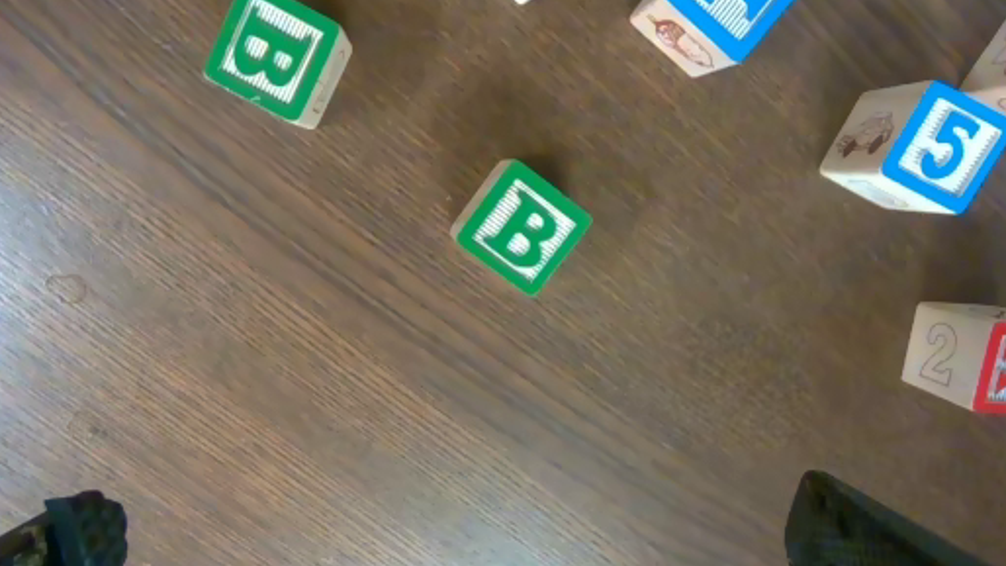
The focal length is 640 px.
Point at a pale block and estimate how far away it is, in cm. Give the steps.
Pixel: (981, 349)
Endpoints: (980, 412), (989, 308)
Apparent size = sqrt((989 - 980)^2 + (412 - 308)^2) = 104 px
Physical size: about 3.3 cm
Distance = focal length * physical size / apparent size = 640 * 3.3 / 104 = 20.3 cm
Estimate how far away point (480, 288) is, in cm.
22.2
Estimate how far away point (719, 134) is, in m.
0.213
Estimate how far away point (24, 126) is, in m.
0.210
